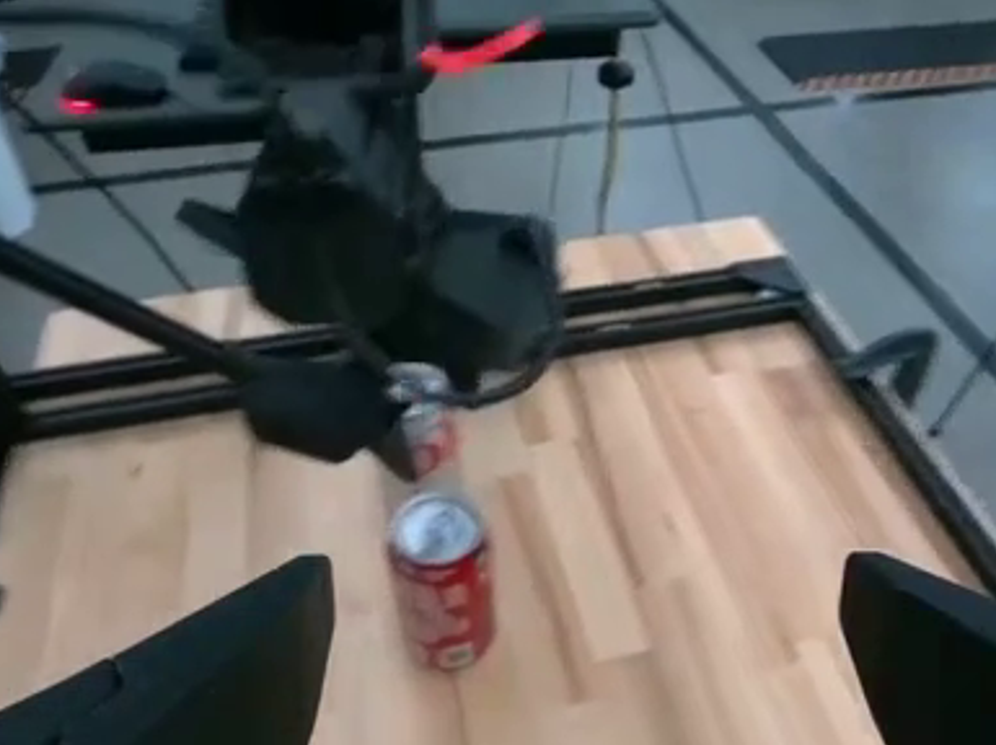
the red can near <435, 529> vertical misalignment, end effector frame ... 16.9 centimetres down
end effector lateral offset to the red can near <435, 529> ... 6.0 centimetres to the left
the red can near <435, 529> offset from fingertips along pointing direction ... 35.3 centimetres
